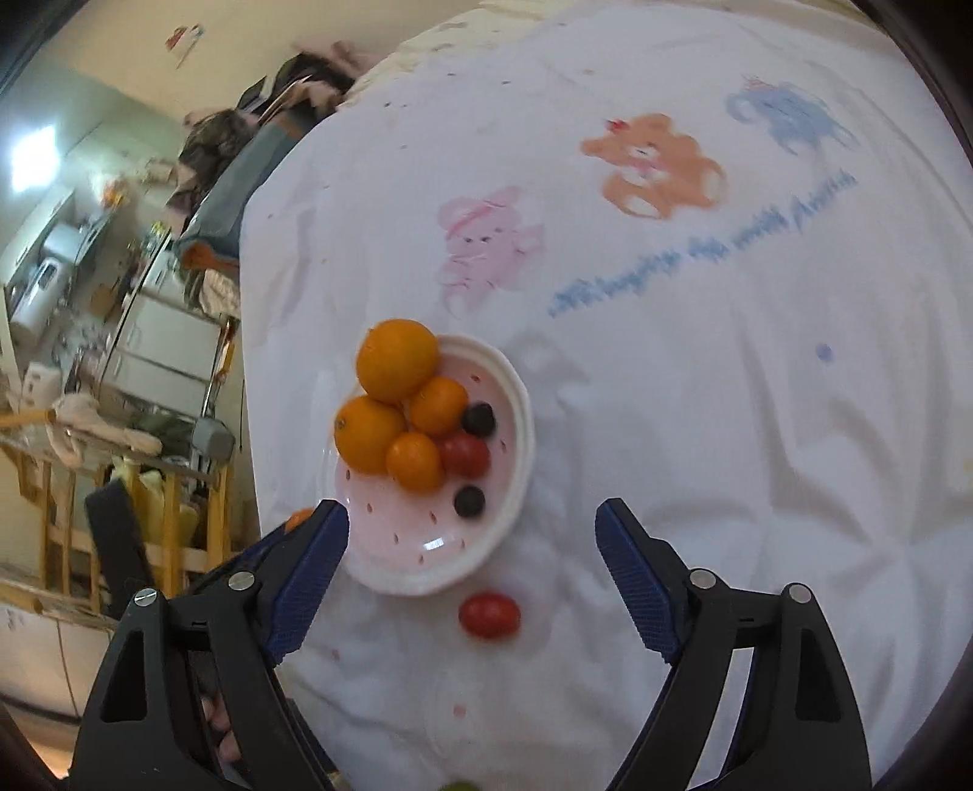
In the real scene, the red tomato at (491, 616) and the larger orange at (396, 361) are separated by 17.6cm, point to point.
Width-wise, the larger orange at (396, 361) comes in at 6.3cm.
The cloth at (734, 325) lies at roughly 17.3cm from the camera.
